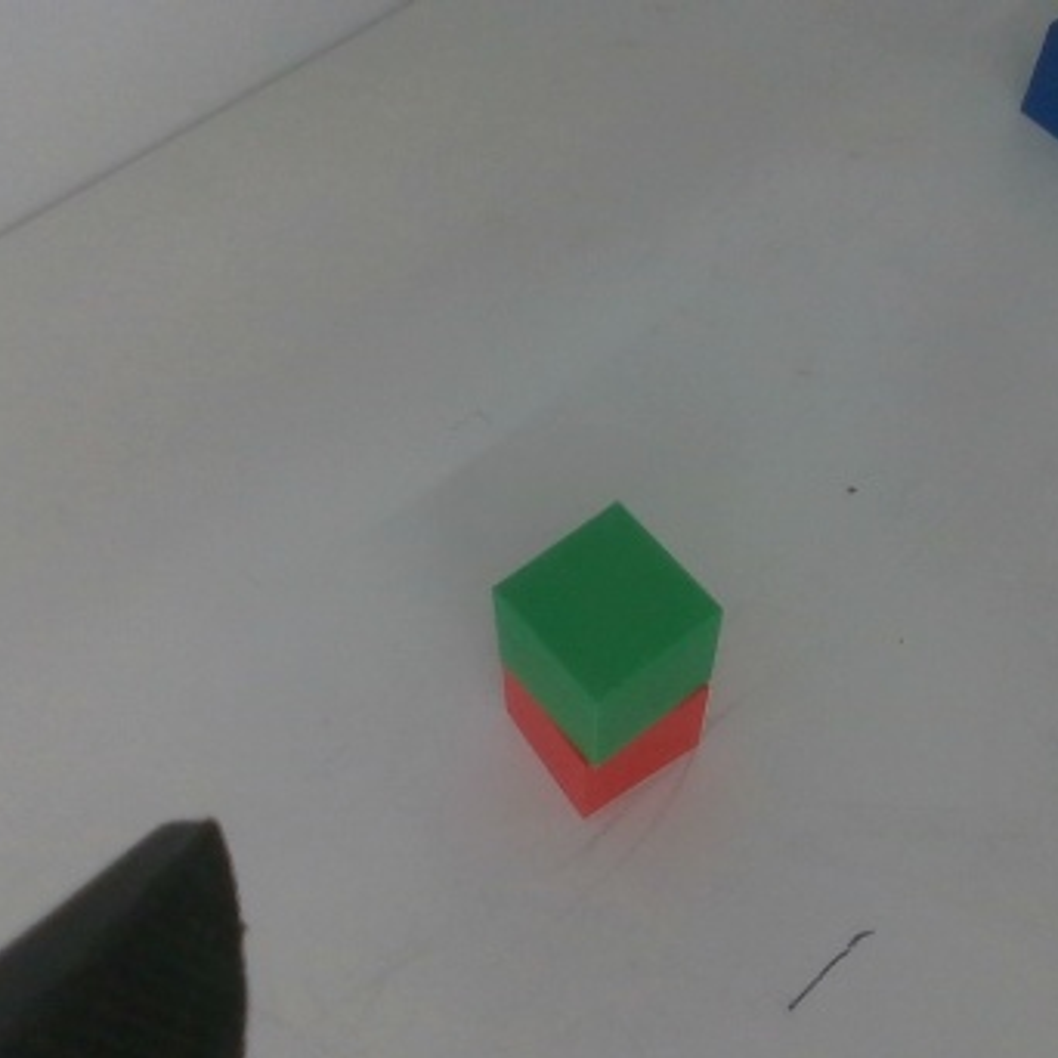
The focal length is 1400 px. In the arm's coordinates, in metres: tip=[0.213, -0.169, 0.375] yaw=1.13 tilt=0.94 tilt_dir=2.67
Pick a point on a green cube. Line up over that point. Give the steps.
Green cube: at (607, 620)
Going straight down, the gripper lands: below the picture
Gap right in the picture ≈ -0.002 m
Gap up in the picture ≈ 0.170 m
Picture right, in the arm's axes = (cos(yaw), sin(yaw)) = (cos(1.13), sin(1.13)) = (0.427, 0.904)
Picture up, in the arm's axes = (-sin(yaw), cos(yaw)) = (-0.904, 0.427)
Move = gap right × picture right + gap up × picture up = -0.002 × (0.427, 0.904) + 0.170 × (-0.904, 0.427) = (-0.155, 0.071) m
New position = tip + move = (0.213, -0.169) + (-0.155, 0.071) = (0.058, -0.098) m
Distance to move = √((-0.155)² + 0.071²) = 0.170 m
Lined up to begin with (within 0.02 m)? 0.170 ≥ 0.02, so no
